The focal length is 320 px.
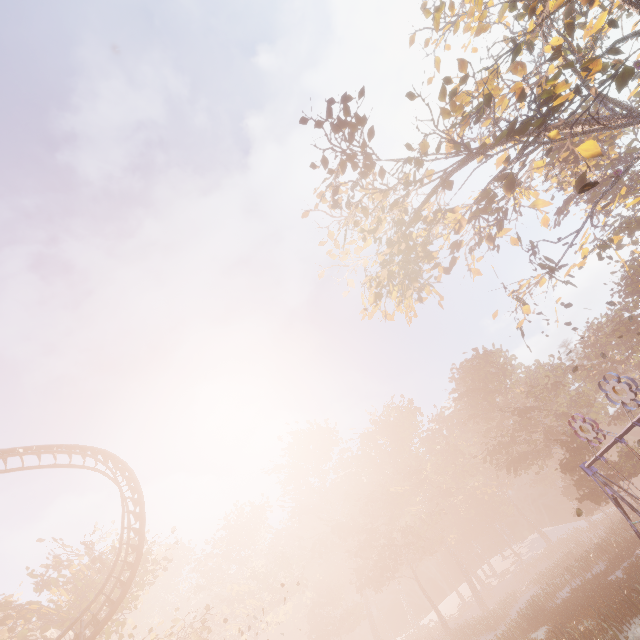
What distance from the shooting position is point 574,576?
33031 mm

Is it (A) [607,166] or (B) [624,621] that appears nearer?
(B) [624,621]

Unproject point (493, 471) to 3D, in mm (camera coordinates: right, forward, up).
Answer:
(35378, 65250, -30892)

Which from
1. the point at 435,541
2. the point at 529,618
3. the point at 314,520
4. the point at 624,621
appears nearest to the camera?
the point at 624,621

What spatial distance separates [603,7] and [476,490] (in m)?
73.6

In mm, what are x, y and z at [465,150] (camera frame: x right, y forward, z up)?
(7382, 16234, 8599)

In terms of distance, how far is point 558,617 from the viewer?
22891 mm

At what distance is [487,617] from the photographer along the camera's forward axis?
1572 inches

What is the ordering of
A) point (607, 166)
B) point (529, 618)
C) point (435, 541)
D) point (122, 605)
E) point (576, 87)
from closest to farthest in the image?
point (576, 87) < point (122, 605) < point (529, 618) < point (607, 166) < point (435, 541)

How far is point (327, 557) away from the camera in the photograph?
57719mm

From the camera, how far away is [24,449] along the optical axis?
21406mm

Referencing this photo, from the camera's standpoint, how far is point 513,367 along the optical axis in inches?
2055

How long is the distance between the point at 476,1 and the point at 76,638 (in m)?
33.6

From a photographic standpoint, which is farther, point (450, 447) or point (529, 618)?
point (450, 447)

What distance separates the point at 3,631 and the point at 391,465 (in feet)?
185

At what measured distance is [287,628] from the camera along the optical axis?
2761 inches

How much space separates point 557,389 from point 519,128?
155 feet

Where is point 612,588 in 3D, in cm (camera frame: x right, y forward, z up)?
(1837, 2009, -1686)

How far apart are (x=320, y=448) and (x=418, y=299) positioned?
178 feet

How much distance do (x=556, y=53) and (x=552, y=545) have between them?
83861 millimetres

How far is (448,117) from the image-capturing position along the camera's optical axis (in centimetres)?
1559

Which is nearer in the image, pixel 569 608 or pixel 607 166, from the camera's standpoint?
pixel 569 608

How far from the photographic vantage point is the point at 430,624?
74250mm
